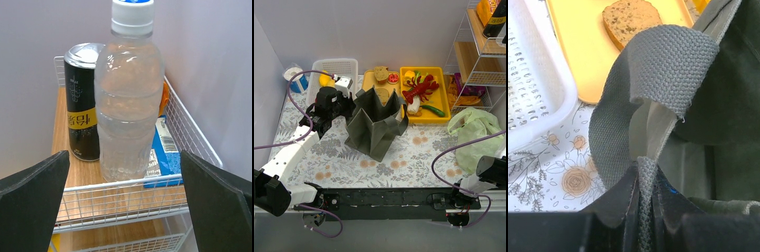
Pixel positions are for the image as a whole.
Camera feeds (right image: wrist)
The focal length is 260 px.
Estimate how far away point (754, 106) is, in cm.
18.2
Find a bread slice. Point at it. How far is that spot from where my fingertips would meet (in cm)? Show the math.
Where the fingertips would meet: at (646, 168), depth ≈ 14.9 cm
Bread slice: at (630, 20), depth ≈ 40.6 cm
Ahead = object depth - fingertip depth = 40.6 - 14.9 = 25.7 cm
Right of the fingertips ≈ -2.6 cm
Down from the fingertips ≈ -20.3 cm
Total distance = √(ahead² + right² + down²) = √(25.7² + (-2.6)² + (-20.3)²) = 32.9 cm
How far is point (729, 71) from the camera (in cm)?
17.5
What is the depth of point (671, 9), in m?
0.443
